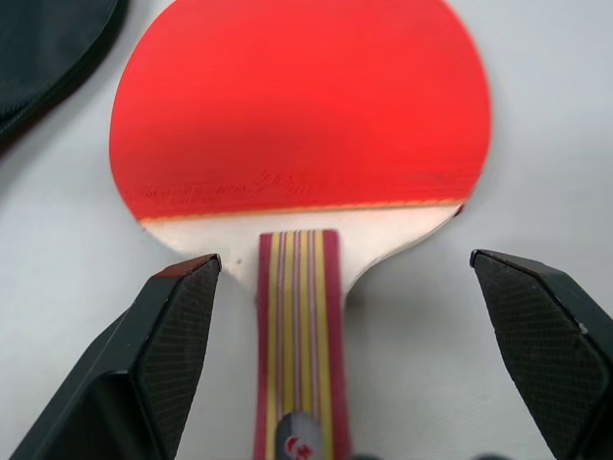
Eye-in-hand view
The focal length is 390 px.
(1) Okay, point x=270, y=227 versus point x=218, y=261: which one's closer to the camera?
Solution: point x=218, y=261
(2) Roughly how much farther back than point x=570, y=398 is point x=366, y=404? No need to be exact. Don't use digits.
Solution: five centimetres
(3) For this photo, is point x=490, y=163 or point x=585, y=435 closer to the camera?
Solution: point x=585, y=435
